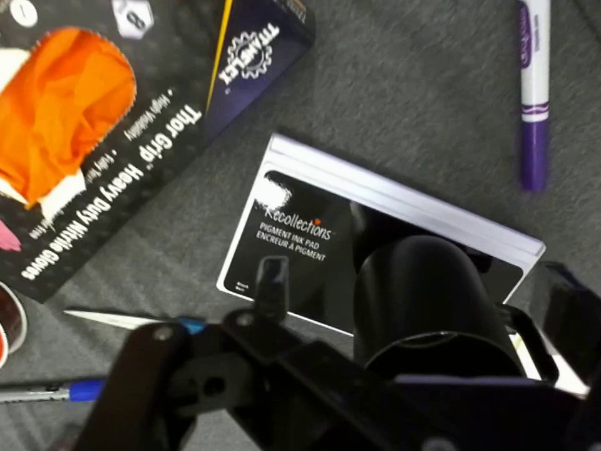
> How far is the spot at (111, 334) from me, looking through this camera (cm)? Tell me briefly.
In this image, the depth of the spot at (111, 334) is roughly 39.0 cm.
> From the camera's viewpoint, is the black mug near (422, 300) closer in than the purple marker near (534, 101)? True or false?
True.
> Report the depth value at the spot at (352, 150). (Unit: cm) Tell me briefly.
The spot at (352, 150) appears at a camera distance of 29.8 cm.
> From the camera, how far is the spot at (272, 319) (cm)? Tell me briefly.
The spot at (272, 319) is at a depth of 11.8 cm.
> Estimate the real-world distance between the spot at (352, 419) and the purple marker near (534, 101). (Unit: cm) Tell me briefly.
As the crow flies, the spot at (352, 419) to the purple marker near (534, 101) is 24.7 cm.
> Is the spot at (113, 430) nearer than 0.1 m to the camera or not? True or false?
True.
